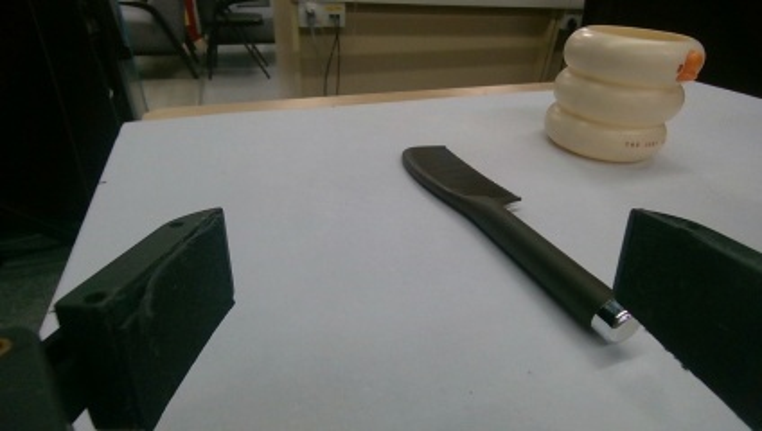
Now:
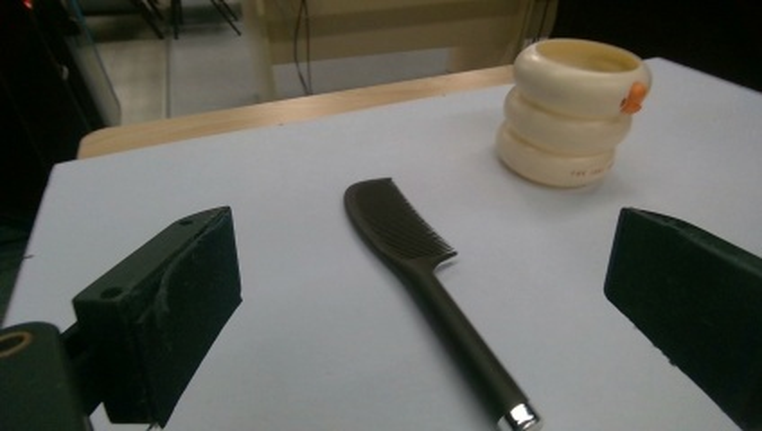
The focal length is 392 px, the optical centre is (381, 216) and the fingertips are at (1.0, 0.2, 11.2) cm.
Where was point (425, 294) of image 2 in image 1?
[494, 220]
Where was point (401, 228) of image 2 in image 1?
[462, 178]
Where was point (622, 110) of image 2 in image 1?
[678, 77]
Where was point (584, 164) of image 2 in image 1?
[638, 136]
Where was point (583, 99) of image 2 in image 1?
[639, 66]
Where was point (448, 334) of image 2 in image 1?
[524, 250]
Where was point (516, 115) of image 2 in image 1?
[568, 92]
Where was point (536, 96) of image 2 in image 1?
[590, 68]
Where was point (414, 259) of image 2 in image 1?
[479, 196]
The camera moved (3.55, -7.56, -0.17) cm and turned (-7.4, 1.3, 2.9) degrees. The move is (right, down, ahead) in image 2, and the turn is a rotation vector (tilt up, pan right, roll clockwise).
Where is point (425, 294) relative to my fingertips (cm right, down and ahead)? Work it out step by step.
Same point in image 1: (494, 220)
Lens distortion: small
Corrected for the turn = (494, 220) rotated by (7.4, -1.3, -2.9) degrees = (484, 164)
Parallax in y = 164 - 294 = -130 px
Pixels from centre = 164 - 216 = -52 px
Depth = (focal length * move down - pixels from centre * move ahead) / parallax = (392 * (-7.56) - (-52) * (-0.17)) / (-130) = (-2963.52 - 8.84) / (-130) = -2972.36 / (-130) = 22.9 cm
Right of the camera = (x - centre x) * depth / focal length = (425 - 381) * 22.9 / 392 = 2.6 cm
Down from the camera = (y - centre y) * depth / focal length = (294 - 216) * 22.9 / 392 = 4.6 cm
From the fingertips = (right, down, depth) - fingertips = (2.6, 4.6, 22.9) - (1.0, 0.2, 11.2) = (1.6, 4.4, 11.7) cm
Between the fingers? no
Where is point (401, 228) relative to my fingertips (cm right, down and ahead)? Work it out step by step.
Same point in image 1: (462, 178)
Lens distortion: small
Corrected for the turn = (462, 178) rotated by (7.4, -1.3, -2.9) degrees = (451, 122)
Parallax in y = 122 - 228 = -106 px
Pixels from centre = 122 - 216 = -94 px
Depth = (focal length * move down - pixels from centre * move ahead) / parallax = (392 * (-7.56) - (-94) * (-0.17)) / (-106) = (-2963.52 - 15.98) / (-106) = -2979.5 / (-106) = 28.1 cm
Right of the camera = (x - centre x) * depth / focal length = (401 - 381) * 28.1 / 392 = 1.4 cm
Down from the camera = (y - centre y) * depth / focal length = (228 - 216) * 28.1 / 392 = 0.9 cm
From the fingertips = (right, down, depth) - fingertips = (1.4, 0.9, 28.1) - (1.0, 0.2, 11.2) = (0.4, 0.7, 16.9) cm
Between the fingers? no
